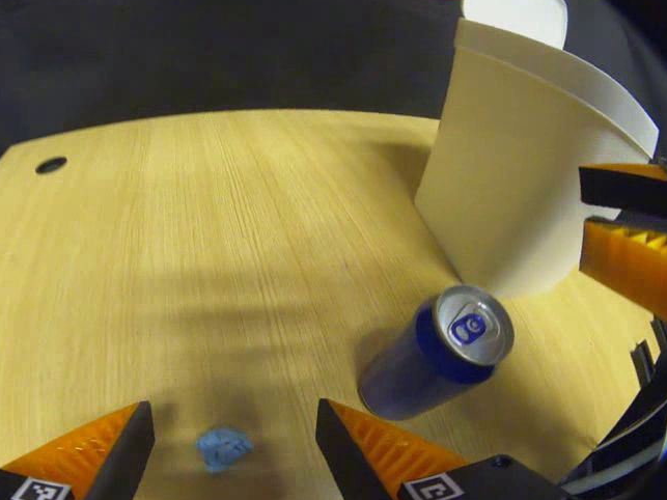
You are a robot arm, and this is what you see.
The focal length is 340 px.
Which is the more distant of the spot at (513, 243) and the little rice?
no little rice visible
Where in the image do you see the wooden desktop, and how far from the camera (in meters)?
(146, 283), 0.222 m
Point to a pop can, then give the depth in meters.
(434, 353), 0.137 m
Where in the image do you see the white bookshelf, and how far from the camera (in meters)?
no white bookshelf in this image
